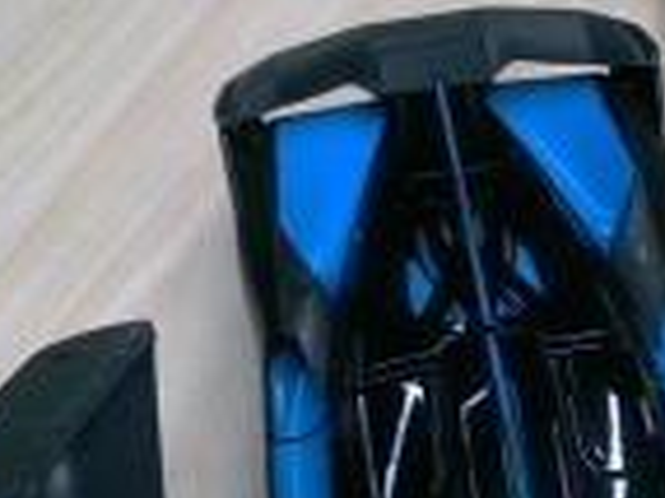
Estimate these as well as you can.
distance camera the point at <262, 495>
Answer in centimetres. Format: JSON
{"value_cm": 15.6}
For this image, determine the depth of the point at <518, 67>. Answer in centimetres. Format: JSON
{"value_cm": 16.1}
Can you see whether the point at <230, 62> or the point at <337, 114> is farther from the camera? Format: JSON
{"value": "point at <230, 62>"}
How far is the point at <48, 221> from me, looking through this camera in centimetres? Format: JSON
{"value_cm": 19.2}
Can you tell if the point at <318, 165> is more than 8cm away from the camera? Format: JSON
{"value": true}
